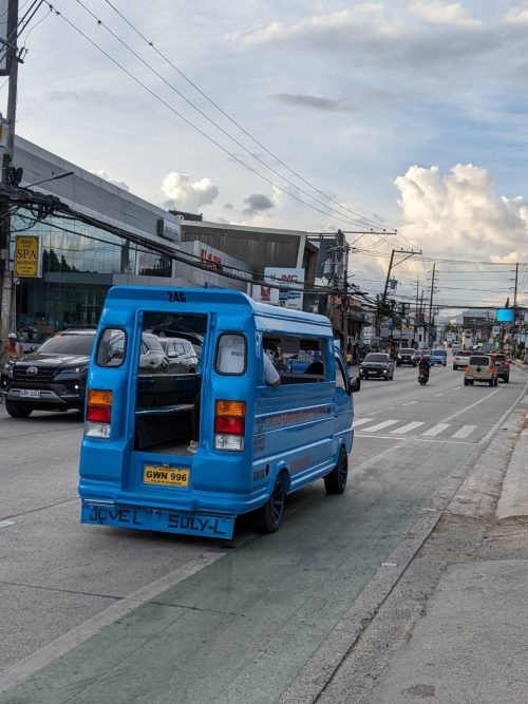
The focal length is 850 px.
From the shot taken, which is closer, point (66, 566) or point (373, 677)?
point (373, 677)

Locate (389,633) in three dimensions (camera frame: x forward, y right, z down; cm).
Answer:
(555, 82, 185)

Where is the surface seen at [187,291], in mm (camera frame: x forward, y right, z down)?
(7656, -693, -545)

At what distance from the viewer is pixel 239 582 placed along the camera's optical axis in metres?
6.52

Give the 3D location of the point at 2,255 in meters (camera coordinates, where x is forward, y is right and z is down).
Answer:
(24.75, -7.65, -2.81)

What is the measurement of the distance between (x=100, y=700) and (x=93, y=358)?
13.1ft

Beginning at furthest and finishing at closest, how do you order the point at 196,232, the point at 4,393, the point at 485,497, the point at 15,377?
the point at 196,232 > the point at 4,393 > the point at 15,377 > the point at 485,497

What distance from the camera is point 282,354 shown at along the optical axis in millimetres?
9070

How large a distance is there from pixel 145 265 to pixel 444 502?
4442cm

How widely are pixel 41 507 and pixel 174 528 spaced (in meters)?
2.13

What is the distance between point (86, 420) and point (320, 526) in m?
2.77

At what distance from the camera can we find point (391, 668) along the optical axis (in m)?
4.89

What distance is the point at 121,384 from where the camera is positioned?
25.1 feet

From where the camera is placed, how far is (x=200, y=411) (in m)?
7.57

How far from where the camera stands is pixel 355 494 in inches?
433

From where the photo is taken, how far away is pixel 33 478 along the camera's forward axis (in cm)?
1057

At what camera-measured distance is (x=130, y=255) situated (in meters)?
51.2

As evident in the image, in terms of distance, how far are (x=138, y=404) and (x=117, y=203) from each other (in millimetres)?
40954

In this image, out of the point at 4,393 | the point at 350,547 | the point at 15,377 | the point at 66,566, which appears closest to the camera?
the point at 66,566

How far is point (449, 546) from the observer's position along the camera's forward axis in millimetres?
8352

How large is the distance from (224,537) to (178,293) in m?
2.20

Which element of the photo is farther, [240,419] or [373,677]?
[240,419]
